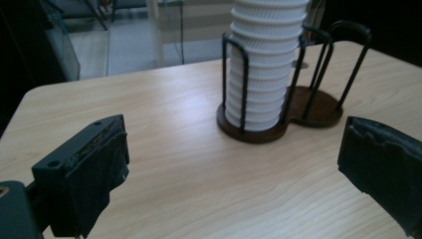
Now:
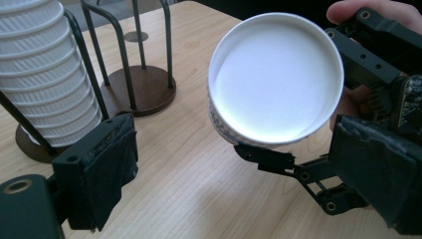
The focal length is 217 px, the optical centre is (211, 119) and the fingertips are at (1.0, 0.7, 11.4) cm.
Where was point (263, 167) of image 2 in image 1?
out of view
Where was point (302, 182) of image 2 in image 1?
out of view
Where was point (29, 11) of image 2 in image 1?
[287, 26]
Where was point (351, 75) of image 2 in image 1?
out of view
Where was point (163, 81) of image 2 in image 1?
[330, 103]
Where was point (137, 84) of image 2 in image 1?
[305, 100]
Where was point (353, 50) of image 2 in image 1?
out of view
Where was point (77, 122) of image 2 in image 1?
[267, 115]
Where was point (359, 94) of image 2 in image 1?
out of view
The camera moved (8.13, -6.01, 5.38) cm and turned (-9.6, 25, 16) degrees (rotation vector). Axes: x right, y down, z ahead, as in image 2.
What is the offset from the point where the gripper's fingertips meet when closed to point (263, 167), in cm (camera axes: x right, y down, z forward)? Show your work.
Same point in image 1: out of view, so can't triangulate
Depth ≈ 14.9 cm
Right of the camera = (x - centre x) × depth / focal length = (263 - 211) × 14.9 / 217 = 3.6 cm
Down from the camera = (y - centre y) × depth / focal length = (167 - 119) × 14.9 / 217 = 3.3 cm
Offset = (right, down, depth) - fingertips = (3.6, 3.3, 14.9) - (1.0, 0.7, 11.4) = (2.6, 2.6, 3.5) cm
Between the fingers? no
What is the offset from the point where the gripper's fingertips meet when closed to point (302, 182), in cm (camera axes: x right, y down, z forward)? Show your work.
Same point in image 1: out of view, so can't triangulate
Depth ≈ 13.8 cm
Right of the camera = (x - centre x) × depth / focal length = (302 - 211) × 13.8 / 217 = 5.8 cm
Down from the camera = (y - centre y) × depth / focal length = (182 - 119) × 13.8 / 217 = 4.0 cm
Offset = (right, down, depth) - fingertips = (5.8, 4.0, 13.8) - (1.0, 0.7, 11.4) = (4.8, 3.3, 2.4) cm
Between the fingers? no
